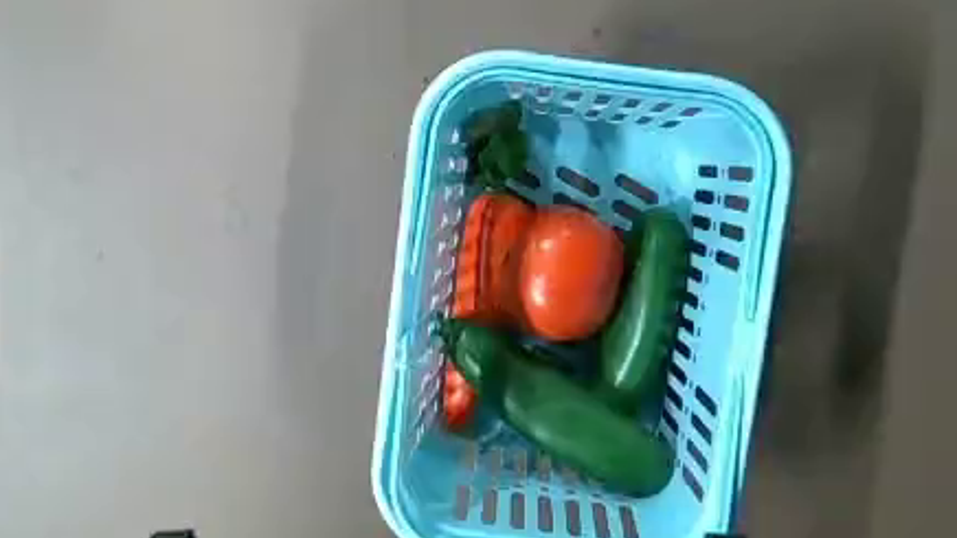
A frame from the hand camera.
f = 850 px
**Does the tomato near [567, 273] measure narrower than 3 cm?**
No.

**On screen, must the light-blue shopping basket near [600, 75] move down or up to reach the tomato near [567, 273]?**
Down.

